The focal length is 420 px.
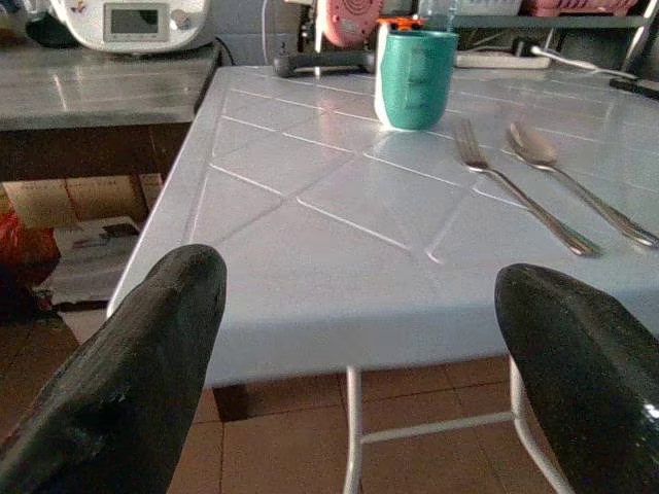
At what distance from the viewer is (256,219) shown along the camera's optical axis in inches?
10.94

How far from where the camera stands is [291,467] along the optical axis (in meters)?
0.864

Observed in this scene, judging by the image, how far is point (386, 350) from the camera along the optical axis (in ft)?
0.701

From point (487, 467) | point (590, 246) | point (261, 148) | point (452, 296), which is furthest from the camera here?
point (487, 467)

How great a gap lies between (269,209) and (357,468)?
2.113ft

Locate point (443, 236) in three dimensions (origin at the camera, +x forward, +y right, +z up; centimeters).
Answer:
(26.1, 7.0, 0.8)

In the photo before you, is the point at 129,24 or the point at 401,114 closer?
the point at 401,114

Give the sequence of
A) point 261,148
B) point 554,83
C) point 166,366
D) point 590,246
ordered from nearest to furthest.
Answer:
point 166,366 < point 590,246 < point 261,148 < point 554,83

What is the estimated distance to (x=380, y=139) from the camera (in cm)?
42.1

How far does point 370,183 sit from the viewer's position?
32.9 cm

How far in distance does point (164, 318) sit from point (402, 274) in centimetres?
16.9

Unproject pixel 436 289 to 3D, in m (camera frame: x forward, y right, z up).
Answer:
(0.215, 0.053, -0.021)

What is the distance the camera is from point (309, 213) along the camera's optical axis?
28.6 centimetres

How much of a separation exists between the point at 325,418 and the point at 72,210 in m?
0.802

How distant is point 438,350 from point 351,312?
2.13 inches

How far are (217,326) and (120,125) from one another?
1.705ft

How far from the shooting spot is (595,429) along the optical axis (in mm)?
67

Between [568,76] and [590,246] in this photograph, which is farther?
[568,76]

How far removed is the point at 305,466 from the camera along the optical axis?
34.01 inches

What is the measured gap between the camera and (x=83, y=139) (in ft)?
1.758

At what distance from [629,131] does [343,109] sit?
0.330 metres

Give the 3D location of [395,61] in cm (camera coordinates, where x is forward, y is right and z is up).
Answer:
(39.9, 6.2, 18.0)

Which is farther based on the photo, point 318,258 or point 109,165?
point 109,165
